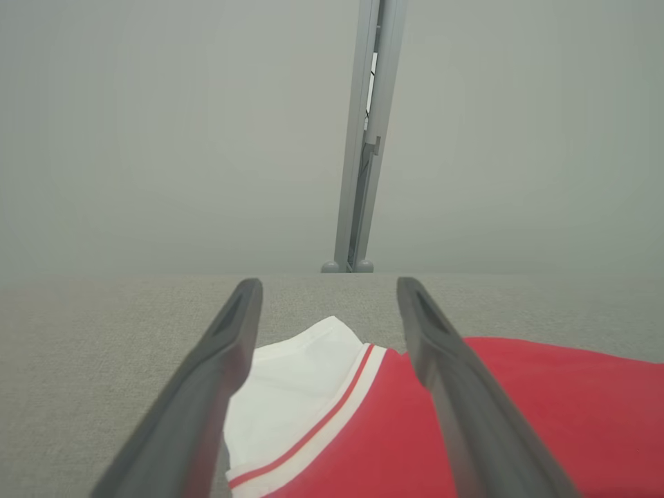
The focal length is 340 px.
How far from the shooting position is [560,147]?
69.1 centimetres

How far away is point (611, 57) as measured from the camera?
620 mm

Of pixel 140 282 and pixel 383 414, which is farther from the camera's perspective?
pixel 140 282

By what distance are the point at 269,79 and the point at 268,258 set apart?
13.27 inches

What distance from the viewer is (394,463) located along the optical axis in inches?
7.14

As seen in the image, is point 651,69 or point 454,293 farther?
point 651,69

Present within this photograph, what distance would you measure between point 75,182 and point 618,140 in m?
1.070

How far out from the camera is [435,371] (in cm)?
7.7

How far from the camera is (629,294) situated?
45.6 centimetres

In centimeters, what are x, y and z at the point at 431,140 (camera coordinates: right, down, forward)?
(19.3, -21.1, 66.3)

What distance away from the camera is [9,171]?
0.580 metres

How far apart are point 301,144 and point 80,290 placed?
416mm

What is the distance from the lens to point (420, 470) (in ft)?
0.570

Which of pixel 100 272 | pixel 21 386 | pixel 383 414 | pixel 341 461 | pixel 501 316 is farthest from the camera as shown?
pixel 100 272

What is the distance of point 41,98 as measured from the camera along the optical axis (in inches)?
21.31

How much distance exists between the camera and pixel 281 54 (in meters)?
0.562

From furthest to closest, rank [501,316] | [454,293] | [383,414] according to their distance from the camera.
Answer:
[454,293] > [501,316] > [383,414]

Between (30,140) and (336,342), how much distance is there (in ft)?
2.107

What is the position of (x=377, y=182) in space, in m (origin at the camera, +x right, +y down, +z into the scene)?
(0.093, -0.134, 0.689)

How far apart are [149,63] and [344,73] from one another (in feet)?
1.028

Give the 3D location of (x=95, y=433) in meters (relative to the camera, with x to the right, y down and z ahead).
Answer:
(-0.153, 0.119, 0.209)

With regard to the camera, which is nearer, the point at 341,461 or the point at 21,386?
the point at 341,461

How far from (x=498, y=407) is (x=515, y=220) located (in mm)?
799
